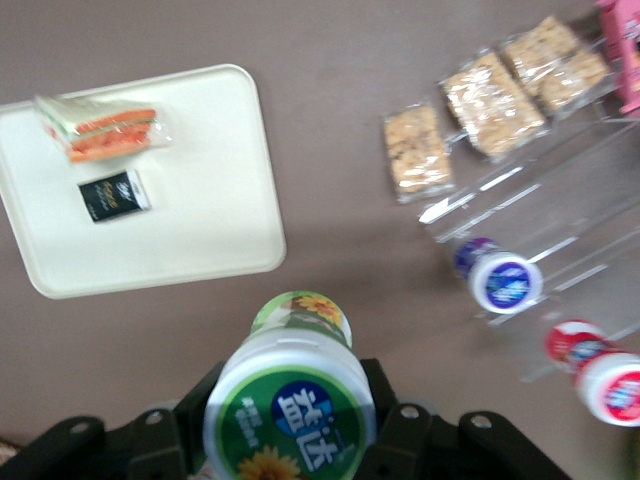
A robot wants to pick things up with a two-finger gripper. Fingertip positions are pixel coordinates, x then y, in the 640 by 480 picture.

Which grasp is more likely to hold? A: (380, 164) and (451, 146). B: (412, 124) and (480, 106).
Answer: A

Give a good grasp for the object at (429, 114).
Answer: [[380, 160], [450, 143]]

